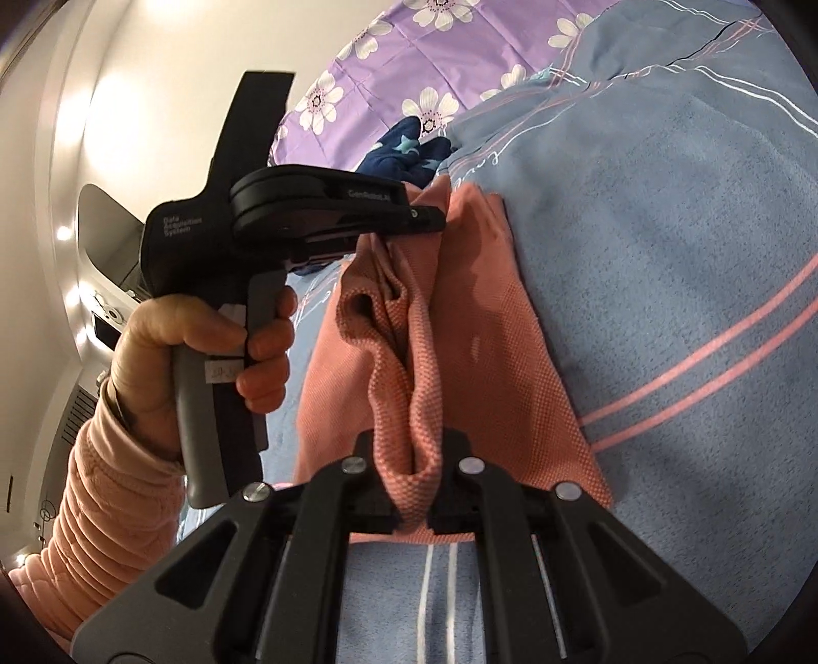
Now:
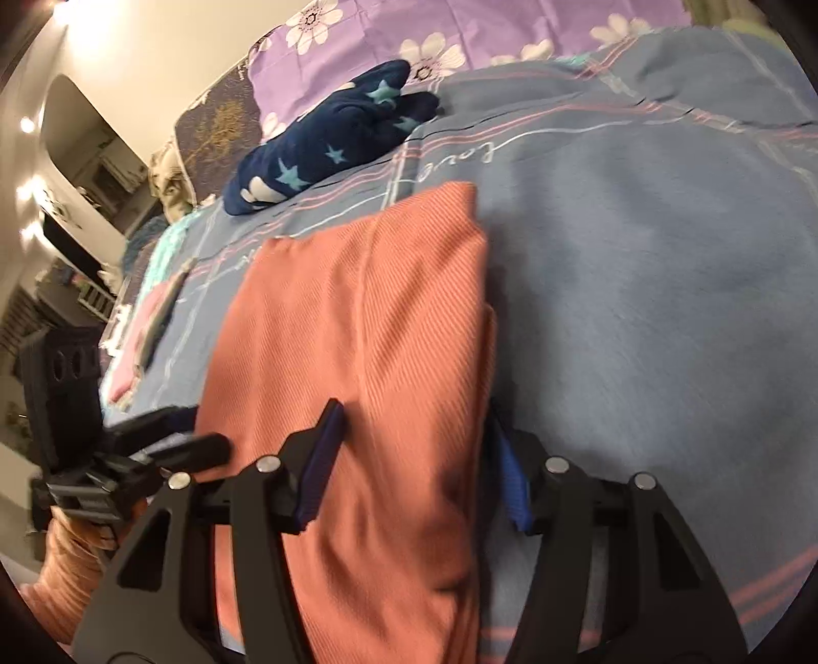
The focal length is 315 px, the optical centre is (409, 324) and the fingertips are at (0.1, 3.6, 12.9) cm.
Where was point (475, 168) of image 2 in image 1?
[489, 169]
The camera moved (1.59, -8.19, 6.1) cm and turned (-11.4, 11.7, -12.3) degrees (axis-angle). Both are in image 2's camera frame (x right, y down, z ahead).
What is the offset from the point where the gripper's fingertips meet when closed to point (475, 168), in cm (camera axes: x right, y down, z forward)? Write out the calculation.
Same point in image 1: (489, 169)
Lens distortion: too large to triangulate
Depth by eye ≈ 19.4 cm
Right of the camera ≈ 4.6 cm
Down from the camera ≈ -10.7 cm
From the fingertips = (right, down, depth) − fingertips = (4.6, -10.7, 19.4) − (0.1, 3.6, 12.9) = (4.5, -14.3, 6.5) cm
Between the fingers? no
